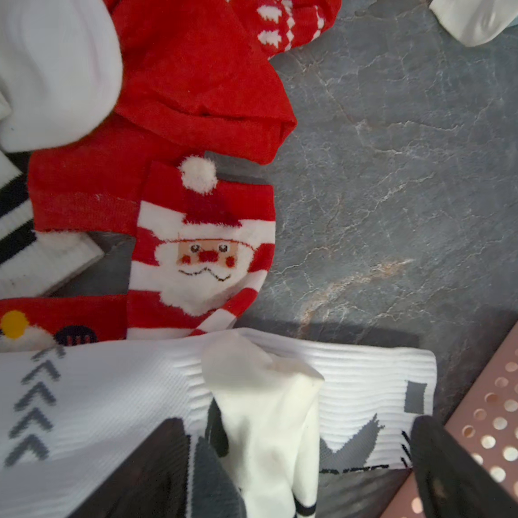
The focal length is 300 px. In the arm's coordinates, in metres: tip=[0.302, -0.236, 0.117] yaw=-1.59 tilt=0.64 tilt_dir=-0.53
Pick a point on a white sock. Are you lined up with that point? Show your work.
White sock: at (48, 49)
Where the gripper would land if lowered straight down: (257, 388)
Offset right in the picture ~ -0.088 m
Offset up in the picture ~ 0.136 m
Picture right, in the arm's axes = (cos(yaw), sin(yaw)) = (cos(-1.59), sin(-1.59)) = (-0.019, -1.000)
Picture up, in the arm's axes = (-sin(yaw), cos(yaw)) = (1.000, -0.019)
Move = offset right * picture right + offset up * picture up = -0.088 * (-0.019, -1.000) + 0.136 * (1.000, -0.019) = (0.138, 0.085) m
Goal = tip + move = (0.302, -0.236) + (0.138, 0.085) = (0.440, -0.151) m
Length of the move = sqrt(0.138**2 + 0.085**2) = 0.162 m
Lined up (within 0.02 m)? 0.162 >= 0.02, so no
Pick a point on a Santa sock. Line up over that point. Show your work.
Santa sock: at (203, 254)
Where the gripper would land if lowered straight down: (257, 388)
Offset right in the picture ~ -0.023 m
Offset up in the picture ~ 0.062 m
Picture right, in the arm's axes = (cos(yaw), sin(yaw)) = (cos(-1.59), sin(-1.59)) = (-0.019, -1.000)
Picture up, in the arm's axes = (-sin(yaw), cos(yaw)) = (1.000, -0.019)
Move = offset right * picture right + offset up * picture up = -0.023 * (-0.019, -1.000) + 0.062 * (1.000, -0.019) = (0.062, 0.022) m
Goal = tip + move = (0.302, -0.236) + (0.062, 0.022) = (0.364, -0.214) m
Length of the move = sqrt(0.062**2 + 0.022**2) = 0.066 m
Already lined up (within 0.02 m)? 0.066 >= 0.02, so no
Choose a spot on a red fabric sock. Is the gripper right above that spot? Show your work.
Red fabric sock: at (12, 325)
Where the gripper would land if lowered straight down: (257, 388)
Offset right in the picture ~ -0.107 m
Offset up in the picture ~ 0.029 m
Picture right, in the arm's axes = (cos(yaw), sin(yaw)) = (cos(-1.59), sin(-1.59)) = (-0.019, -1.000)
Picture up, in the arm's axes = (-sin(yaw), cos(yaw)) = (1.000, -0.019)
Move = offset right * picture right + offset up * picture up = -0.107 * (-0.019, -1.000) + 0.029 * (1.000, -0.019) = (0.031, 0.106) m
Goal = tip + move = (0.302, -0.236) + (0.031, 0.106) = (0.333, -0.130) m
Length of the move = sqrt(0.031**2 + 0.106**2) = 0.110 m
Lined up (within 0.02 m)? 0.110 >= 0.02, so no
